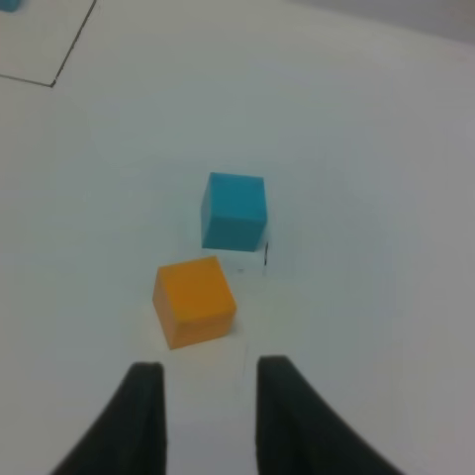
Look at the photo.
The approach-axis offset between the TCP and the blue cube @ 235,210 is 0.293 metres.
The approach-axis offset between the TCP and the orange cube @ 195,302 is 0.226 metres.
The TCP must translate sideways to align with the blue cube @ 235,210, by 0.034 metres right.
